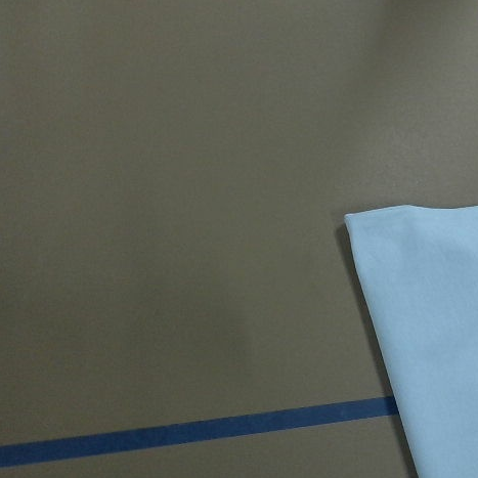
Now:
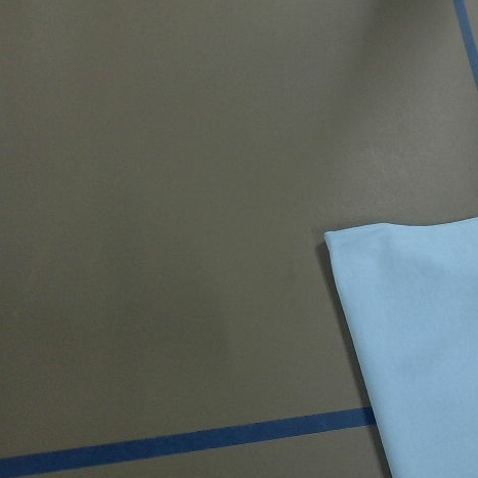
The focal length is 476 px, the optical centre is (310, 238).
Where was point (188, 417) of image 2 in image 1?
[204, 404]
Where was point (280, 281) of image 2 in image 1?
[299, 265]
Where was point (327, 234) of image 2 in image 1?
[347, 217]
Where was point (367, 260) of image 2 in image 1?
[389, 244]
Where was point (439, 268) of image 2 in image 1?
[464, 253]
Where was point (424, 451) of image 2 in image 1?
[449, 443]
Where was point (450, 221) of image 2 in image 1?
[476, 204]
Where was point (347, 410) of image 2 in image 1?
[368, 400]
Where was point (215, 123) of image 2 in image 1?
[231, 102]
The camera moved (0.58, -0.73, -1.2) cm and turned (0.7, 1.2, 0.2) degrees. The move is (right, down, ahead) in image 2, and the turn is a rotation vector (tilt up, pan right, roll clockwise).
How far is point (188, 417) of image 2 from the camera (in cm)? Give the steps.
Same point in image 1: (204, 404)
Lens distortion: small
Without the rotation = (204, 404) rotated by (-0.7, -1.2, -0.2) degrees = (194, 412)
Shift in x = 194 − 188 = 6 px, too small to triangulate
Estimated depth ≈ 26.7 cm
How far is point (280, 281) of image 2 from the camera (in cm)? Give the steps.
Same point in image 1: (299, 265)
Lens distortion: small
Without the rotation = (299, 265) rotated by (-0.7, -1.2, -0.2) degrees = (289, 271)
Shift in y = 271 − 281 = -10 px
Pixels from centre = 271 − 238 = 33 px
Depth = (focal length × move down − pixels from centre × move ahead) / shift = (476 × (-0.73) − 33 × (-1.2)) / (-10) = (-347.48 − (-39.6)) / (-10) = -307.88 / (-10) = 30.8 cm
